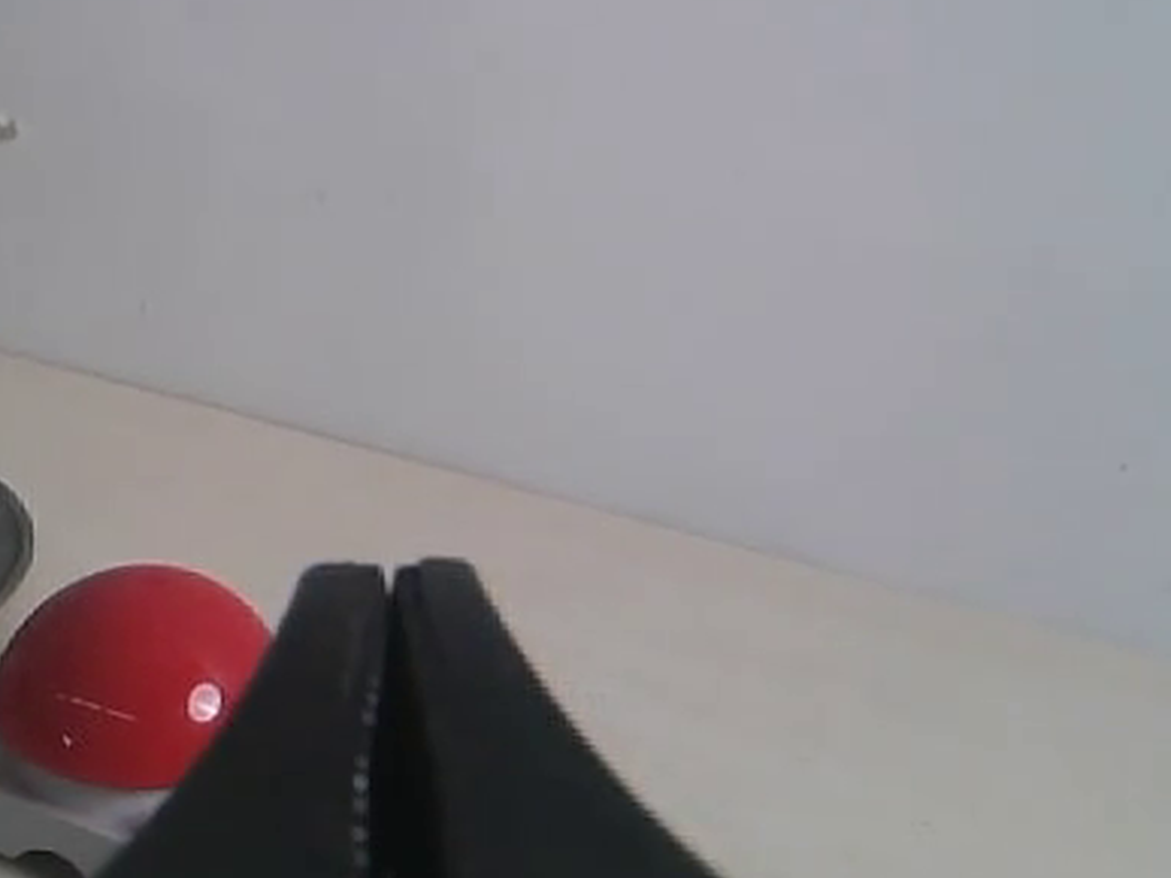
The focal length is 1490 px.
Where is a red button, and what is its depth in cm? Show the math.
Location: (119, 679)
Opposite edges: (69, 775), (177, 569)
Apparent size = sqrt((177 - 69)^2 + (775 - 569)^2) = 233 px
True size: about 6.7 cm
Distance from the camera = focal length * true size / apparent size = 1490 * 6.7 / 233 = 42.8 cm
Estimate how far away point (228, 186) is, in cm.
74.5
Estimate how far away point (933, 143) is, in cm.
63.2
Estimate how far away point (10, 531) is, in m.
0.598
